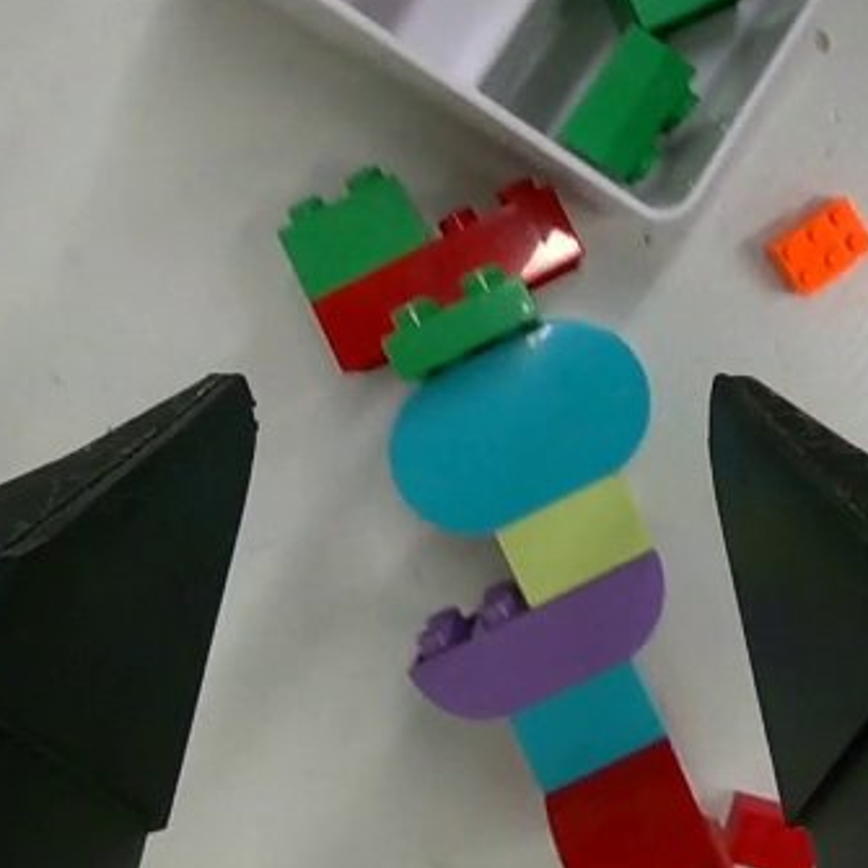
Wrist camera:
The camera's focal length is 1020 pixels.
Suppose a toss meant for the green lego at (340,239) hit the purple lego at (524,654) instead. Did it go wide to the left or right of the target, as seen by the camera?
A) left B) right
B
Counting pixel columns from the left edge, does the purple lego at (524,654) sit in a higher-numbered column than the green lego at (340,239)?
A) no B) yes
B
